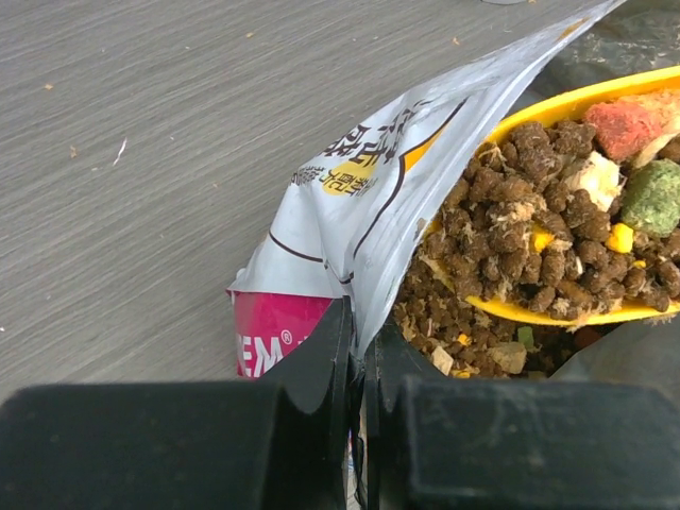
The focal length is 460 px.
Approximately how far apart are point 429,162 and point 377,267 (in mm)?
33

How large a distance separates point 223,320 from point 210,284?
0.102ft

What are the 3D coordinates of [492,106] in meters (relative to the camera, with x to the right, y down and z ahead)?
(0.039, -0.038, 0.115)

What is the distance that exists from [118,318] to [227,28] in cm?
27.4

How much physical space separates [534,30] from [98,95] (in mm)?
431

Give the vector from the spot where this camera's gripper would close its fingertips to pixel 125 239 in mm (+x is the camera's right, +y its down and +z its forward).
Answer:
(-174, -31, 224)

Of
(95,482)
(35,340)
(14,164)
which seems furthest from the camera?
(14,164)

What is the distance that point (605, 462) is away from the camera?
3.0 cm

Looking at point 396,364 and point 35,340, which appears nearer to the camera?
point 396,364

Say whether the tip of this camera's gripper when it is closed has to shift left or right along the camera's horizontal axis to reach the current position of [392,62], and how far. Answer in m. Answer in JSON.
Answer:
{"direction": "right", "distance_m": 0.047}

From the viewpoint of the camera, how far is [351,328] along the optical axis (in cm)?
11.9

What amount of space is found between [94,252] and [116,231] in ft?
0.076

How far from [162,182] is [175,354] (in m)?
0.141

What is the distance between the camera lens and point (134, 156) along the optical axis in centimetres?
38.9

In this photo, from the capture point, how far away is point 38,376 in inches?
13.54

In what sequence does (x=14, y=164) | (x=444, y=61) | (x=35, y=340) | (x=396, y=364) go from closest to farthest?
1. (x=396, y=364)
2. (x=35, y=340)
3. (x=14, y=164)
4. (x=444, y=61)

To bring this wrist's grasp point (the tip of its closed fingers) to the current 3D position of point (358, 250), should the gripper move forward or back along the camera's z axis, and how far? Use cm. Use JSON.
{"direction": "back", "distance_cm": 2.7}

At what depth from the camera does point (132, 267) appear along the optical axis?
0.369 metres

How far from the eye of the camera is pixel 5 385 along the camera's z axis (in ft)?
1.115

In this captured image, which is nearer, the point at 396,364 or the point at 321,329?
the point at 396,364

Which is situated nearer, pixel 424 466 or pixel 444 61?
pixel 424 466

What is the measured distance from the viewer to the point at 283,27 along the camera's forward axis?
0.434 m

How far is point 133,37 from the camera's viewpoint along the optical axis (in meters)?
0.412

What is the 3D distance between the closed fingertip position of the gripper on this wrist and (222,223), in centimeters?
26.2

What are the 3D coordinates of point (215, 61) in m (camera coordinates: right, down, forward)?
(-0.111, -0.174, 0.417)

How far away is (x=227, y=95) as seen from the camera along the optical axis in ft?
1.351

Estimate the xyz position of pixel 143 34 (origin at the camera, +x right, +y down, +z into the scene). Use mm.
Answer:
(-173, -195, 414)
